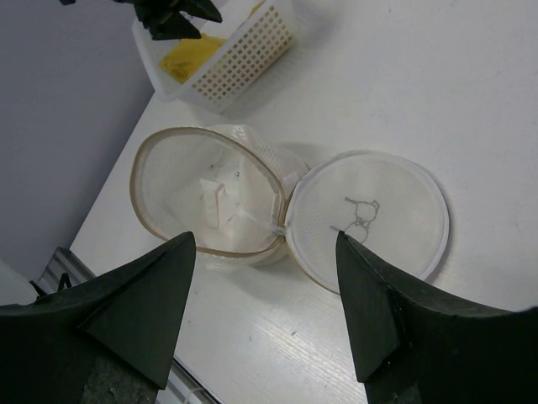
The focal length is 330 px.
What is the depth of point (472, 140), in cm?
33.6
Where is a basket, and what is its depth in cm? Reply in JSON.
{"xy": [258, 39], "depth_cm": 48.4}
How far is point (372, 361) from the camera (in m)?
0.09
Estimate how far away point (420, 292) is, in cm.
8.3
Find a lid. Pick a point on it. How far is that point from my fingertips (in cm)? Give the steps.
Where the fingertips would meet: at (263, 241), depth ≈ 14.9 cm
Lid: at (376, 197), depth ≈ 35.6 cm
Ahead = object depth − fingertip depth = 35.6 − 14.9 = 20.7 cm
Right of the fingertips ≈ 11.4 cm
Down from the fingertips ≈ -2.2 cm
Straight-line distance = √(ahead² + right² + down²) = √(20.7² + 11.4² + (-2.2)²) = 23.7 cm
